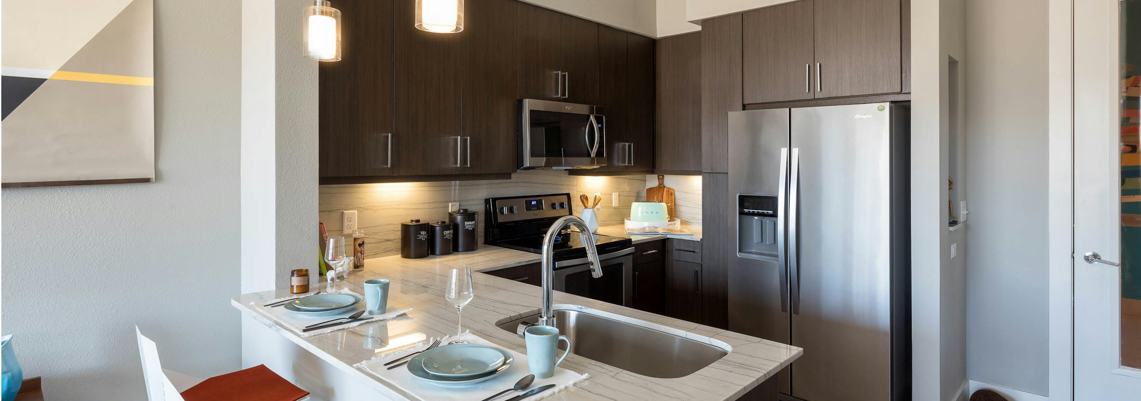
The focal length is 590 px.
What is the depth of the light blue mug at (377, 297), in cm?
172.3
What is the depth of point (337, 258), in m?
2.037
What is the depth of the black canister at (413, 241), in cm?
289.8
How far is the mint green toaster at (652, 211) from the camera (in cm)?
383.6
